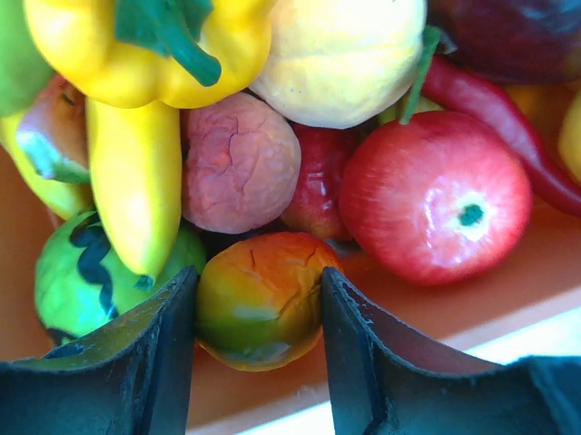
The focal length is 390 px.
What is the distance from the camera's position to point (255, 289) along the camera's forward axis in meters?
0.124

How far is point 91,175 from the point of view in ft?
0.474

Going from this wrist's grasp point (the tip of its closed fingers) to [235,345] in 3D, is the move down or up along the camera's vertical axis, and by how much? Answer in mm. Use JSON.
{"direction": "down", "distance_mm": 19}

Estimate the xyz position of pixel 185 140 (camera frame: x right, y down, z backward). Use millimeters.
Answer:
(-43, -32, -160)

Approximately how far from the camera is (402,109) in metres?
0.167

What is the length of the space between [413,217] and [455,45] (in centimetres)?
7.3

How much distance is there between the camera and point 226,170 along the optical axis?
15.4 centimetres

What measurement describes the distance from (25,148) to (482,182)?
0.526 feet

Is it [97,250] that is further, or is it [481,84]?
[481,84]

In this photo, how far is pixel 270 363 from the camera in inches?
5.00

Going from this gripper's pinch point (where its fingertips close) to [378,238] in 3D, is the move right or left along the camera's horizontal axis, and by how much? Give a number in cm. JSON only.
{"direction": "right", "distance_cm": 4.7}

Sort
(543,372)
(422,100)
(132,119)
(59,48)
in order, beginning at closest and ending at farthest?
(543,372), (59,48), (132,119), (422,100)

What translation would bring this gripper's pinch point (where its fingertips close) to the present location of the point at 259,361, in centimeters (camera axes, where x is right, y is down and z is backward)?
(0.1, 2.4, 2.4)

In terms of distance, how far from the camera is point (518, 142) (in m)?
0.182

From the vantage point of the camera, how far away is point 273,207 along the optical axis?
0.174m

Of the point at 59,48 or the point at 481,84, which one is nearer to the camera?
the point at 59,48

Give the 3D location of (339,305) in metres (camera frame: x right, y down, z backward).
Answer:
(0.013, 0.024, -0.107)

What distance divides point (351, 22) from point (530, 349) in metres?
0.307

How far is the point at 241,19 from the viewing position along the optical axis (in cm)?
11.1

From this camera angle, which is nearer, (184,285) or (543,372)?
(543,372)

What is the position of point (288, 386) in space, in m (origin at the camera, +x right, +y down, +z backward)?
(-0.001, 0.062, -0.142)

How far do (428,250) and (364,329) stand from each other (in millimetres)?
80

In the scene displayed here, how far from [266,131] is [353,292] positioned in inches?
3.11

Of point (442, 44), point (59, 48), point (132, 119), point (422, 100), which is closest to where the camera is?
point (59, 48)

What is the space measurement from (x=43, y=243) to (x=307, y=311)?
0.592 ft

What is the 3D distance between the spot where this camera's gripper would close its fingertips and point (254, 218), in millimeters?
30

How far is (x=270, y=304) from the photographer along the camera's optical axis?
0.399ft
